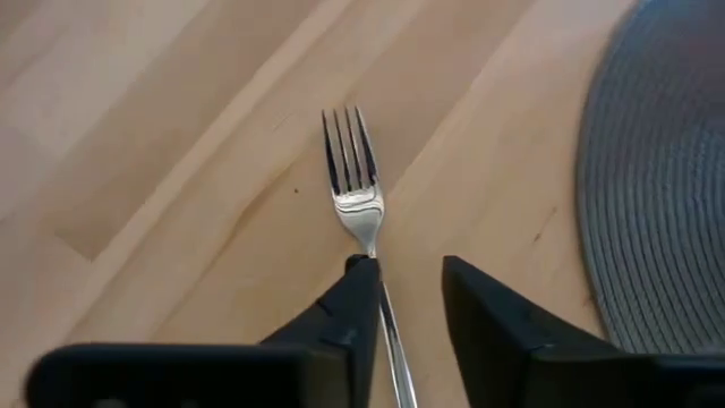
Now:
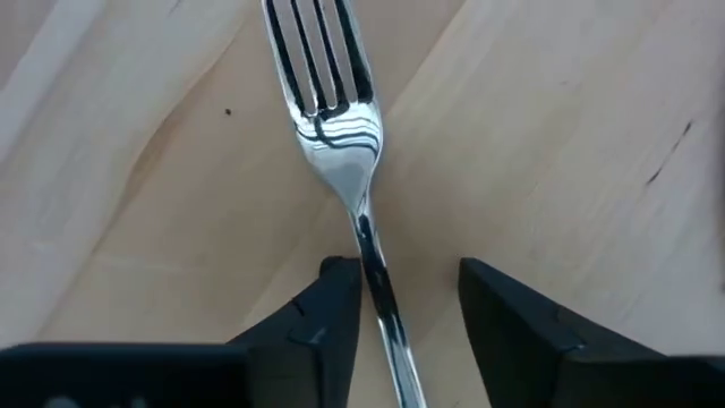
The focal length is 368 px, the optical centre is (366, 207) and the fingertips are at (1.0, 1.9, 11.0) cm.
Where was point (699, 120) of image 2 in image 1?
[559, 207]
